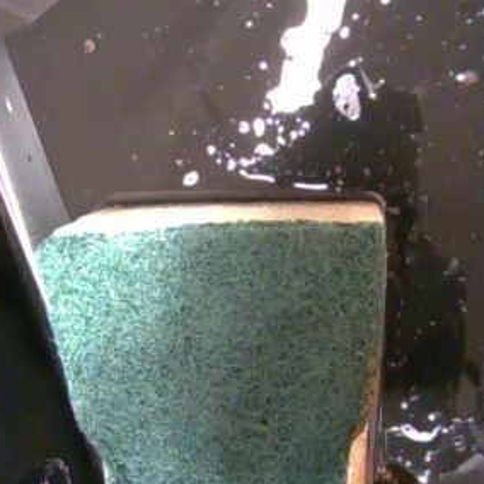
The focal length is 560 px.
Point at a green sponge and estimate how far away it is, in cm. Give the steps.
Position in the image: (224, 360)
Opposite edges: (70, 395), (377, 395)
Size in pixels = 377 - 70 = 307 px
True size ~ 4.8 cm
Distance from the camera = focal length * true size / size in pixels = 560 * 4.8 / 307 = 8.8 cm
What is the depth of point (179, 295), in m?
0.08
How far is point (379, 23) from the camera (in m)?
0.10
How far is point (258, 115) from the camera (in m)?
0.11
